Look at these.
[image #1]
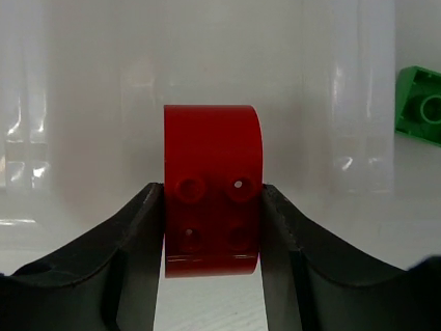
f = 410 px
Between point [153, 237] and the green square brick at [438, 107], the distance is six inches.
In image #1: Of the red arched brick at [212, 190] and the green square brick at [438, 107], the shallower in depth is the red arched brick.
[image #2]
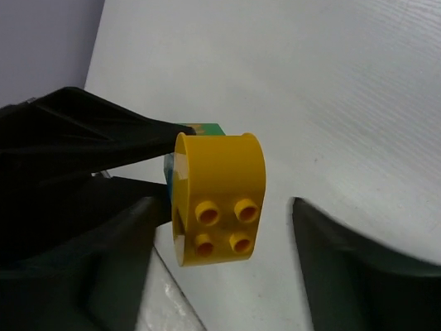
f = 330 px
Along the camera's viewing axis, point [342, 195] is eleven inches out.
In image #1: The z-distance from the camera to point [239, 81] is eight inches.
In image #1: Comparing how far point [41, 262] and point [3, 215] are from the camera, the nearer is point [41, 262].
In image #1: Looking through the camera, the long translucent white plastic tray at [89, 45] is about seven inches away.
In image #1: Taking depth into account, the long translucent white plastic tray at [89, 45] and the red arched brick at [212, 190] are four inches apart.
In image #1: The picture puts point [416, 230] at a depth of nine inches.
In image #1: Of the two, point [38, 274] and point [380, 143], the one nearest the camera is point [38, 274].
